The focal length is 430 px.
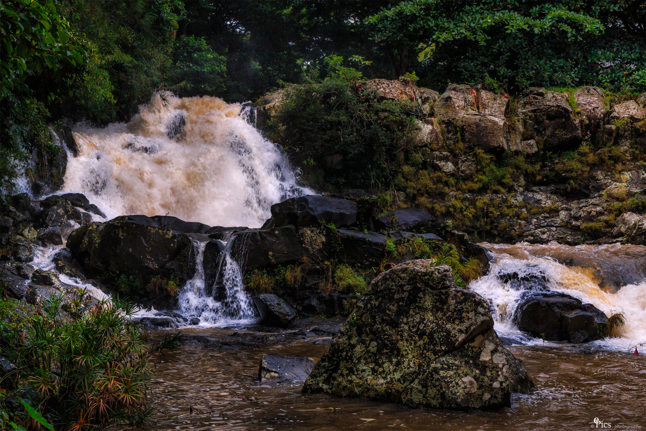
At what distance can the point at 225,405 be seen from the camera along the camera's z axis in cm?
433

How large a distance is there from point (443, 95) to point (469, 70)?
175 cm

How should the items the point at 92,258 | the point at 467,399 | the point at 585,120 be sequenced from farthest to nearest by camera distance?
the point at 585,120 > the point at 92,258 > the point at 467,399

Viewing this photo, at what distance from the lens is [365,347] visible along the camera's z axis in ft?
15.4

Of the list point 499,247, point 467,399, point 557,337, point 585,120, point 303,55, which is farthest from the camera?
point 303,55

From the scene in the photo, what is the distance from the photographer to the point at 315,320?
988cm

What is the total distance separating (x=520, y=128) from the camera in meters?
16.9

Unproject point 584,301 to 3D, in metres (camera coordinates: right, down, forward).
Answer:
(5.60, 1.84, 9.28)

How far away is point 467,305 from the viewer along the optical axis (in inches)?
177

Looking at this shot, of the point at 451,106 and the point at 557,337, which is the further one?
the point at 451,106

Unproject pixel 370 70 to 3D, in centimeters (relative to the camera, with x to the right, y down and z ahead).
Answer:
(276, -847, 2531)

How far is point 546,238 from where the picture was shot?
47.7 feet

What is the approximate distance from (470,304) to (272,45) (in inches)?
959

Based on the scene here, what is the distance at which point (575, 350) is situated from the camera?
722 cm

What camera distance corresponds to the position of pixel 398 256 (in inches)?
443

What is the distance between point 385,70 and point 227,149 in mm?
12188

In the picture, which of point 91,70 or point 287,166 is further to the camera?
point 287,166

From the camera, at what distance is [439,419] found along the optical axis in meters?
3.90

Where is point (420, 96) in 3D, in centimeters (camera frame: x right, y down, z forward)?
(389, -475, 1728)

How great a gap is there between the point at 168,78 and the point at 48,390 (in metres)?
19.8

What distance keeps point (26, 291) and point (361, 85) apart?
1302cm

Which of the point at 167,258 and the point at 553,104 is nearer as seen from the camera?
the point at 167,258

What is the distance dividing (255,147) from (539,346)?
12.7 m
